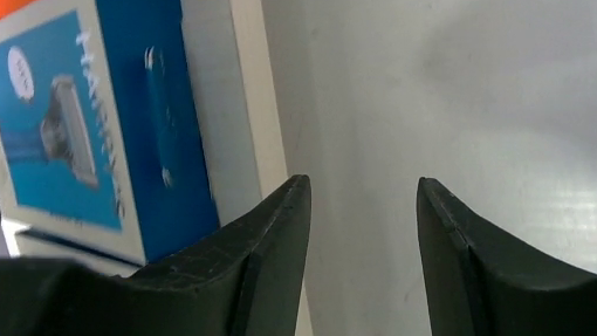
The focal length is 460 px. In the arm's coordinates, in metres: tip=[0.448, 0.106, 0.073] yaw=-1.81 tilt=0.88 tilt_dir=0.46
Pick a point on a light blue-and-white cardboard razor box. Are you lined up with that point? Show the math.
Light blue-and-white cardboard razor box: at (100, 163)
Spot straight below the gripper: (451, 135)
Gap right in the image ≈ -0.106 m
Gap up in the image ≈ -0.008 m
Image right, in the arm's axes = (cos(yaw), sin(yaw)) = (cos(-1.81), sin(-1.81)) = (-0.237, -0.972)
Image up, in the arm's axes = (-sin(yaw), cos(yaw)) = (0.972, -0.237)
Move = gap right · image right + gap up · image up = -0.106 · (-0.237, -0.972) + (-0.008) · (0.972, -0.237) = (0.017, 0.105) m
New position = tip + move = (0.448, 0.106) + (0.017, 0.105) = (0.465, 0.211) m
Length of the move = √(0.017² + 0.105²) = 0.106 m
Lined up (within 0.02 m)? 0.106 ≥ 0.02, so no
